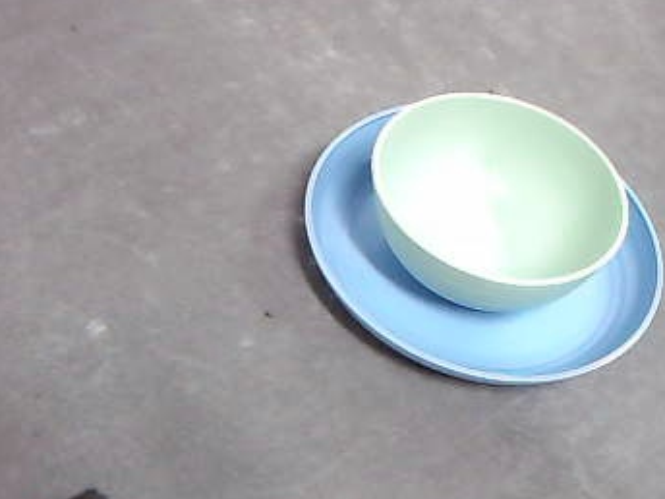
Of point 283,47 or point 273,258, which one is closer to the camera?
point 273,258

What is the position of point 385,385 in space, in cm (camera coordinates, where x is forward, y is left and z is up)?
(42.7, -2.6, -6.7)

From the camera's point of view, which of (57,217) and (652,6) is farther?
(652,6)

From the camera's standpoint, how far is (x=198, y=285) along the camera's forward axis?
17.84 inches

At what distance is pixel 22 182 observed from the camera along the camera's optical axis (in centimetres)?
48.6

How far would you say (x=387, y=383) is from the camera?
1.400 feet

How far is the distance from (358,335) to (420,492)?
0.089 m

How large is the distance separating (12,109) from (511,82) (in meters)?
0.311

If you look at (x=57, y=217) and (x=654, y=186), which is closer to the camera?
(x=57, y=217)

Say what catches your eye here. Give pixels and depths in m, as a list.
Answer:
- blue plate (578, 327): 0.456 m
- table (39, 124): 0.515 m
- green bowl (499, 204): 0.515 m

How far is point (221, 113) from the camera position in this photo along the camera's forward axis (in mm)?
541

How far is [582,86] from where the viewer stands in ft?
1.993

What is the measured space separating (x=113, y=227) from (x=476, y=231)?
0.647 ft

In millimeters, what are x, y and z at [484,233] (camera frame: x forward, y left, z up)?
(502, -88, 10)

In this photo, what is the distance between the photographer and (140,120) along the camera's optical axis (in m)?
0.527

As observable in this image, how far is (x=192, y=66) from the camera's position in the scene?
1.851 feet

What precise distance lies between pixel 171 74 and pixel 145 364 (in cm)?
21.1

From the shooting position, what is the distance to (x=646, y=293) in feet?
1.510
